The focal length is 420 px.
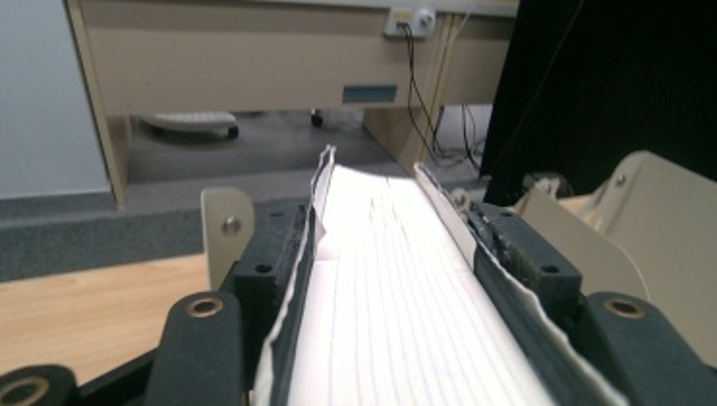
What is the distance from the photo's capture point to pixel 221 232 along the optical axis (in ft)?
0.67

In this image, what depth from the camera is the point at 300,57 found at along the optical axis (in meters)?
1.42

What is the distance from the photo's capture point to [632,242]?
319 mm

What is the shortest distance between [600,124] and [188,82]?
1.28 metres

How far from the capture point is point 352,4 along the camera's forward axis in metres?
1.38

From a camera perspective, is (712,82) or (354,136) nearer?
(712,82)

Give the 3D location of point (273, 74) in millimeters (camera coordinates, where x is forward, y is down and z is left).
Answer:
(1423, -436, 290)

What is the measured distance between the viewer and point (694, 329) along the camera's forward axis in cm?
28.8

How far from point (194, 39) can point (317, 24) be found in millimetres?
396

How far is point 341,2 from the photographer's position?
53.66 inches

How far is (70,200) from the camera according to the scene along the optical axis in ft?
4.53

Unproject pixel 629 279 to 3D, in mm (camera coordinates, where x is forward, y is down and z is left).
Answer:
(225, 40, -143)

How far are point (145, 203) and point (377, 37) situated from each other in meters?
1.02

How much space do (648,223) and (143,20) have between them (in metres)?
1.33

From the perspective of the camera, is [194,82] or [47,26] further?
[194,82]

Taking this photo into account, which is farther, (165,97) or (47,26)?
(165,97)

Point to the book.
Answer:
(397, 337)

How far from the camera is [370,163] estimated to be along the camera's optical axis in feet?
6.47
